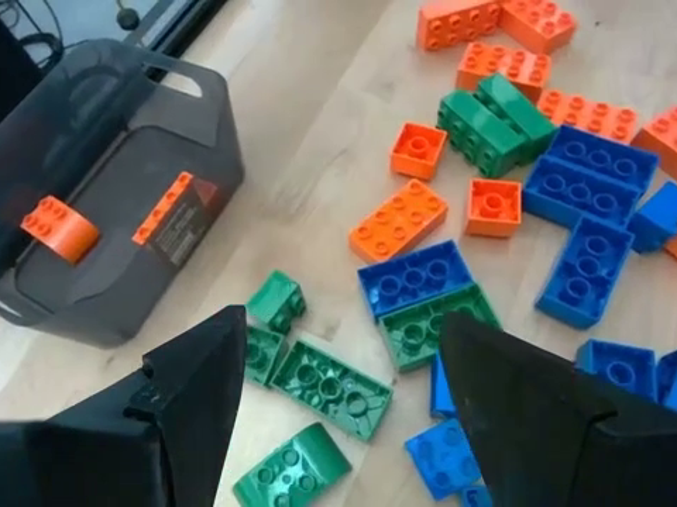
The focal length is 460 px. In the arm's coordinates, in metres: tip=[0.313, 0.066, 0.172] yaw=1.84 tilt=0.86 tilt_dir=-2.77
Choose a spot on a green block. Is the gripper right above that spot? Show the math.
Green block: at (305, 465)
Spot straight below the gripper: (359, 437)
Error right in the image ≈ -0.031 m
Error up in the image ≈ -0.014 m
Image right, in the arm's axes = (cos(yaw), sin(yaw)) = (cos(1.84), sin(1.84)) = (-0.266, 0.964)
Image up, in the arm's axes = (-sin(yaw), cos(yaw)) = (-0.964, -0.266)
Move = error right * image right + error up * image up = -0.031 * (-0.266, 0.964) + (-0.014) * (-0.964, -0.266) = (0.022, -0.026) m
Target = tip + move = (0.313, 0.066) + (0.022, -0.026) = (0.335, 0.040) m
Distance to move = sqrt(0.022^2 + (-0.026)^2) = 0.034 m
Lined up (within 0.02 m)? 0.034 >= 0.02, so no
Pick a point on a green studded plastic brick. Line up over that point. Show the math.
Green studded plastic brick: at (315, 378)
Spot straight below the gripper: (359, 437)
Error right in the image ≈ -0.024 m
Error up in the image ≈ 0.033 m
Image right, in the arm's axes = (cos(yaw), sin(yaw)) = (cos(1.84), sin(1.84)) = (-0.266, 0.964)
Image up, in the arm's axes = (-sin(yaw), cos(yaw)) = (-0.964, -0.266)
Move = error right * image right + error up * image up = -0.024 * (-0.266, 0.964) + 0.033 * (-0.964, -0.266) = (-0.025, -0.032) m
Target = tip + move = (0.313, 0.066) + (-0.025, -0.032) = (0.288, 0.034) m
Distance to move = sqrt((-0.025)^2 + (-0.032)^2) = 0.041 m
Lined up before the move (within 0.02 m)? 0.041 >= 0.02, so no
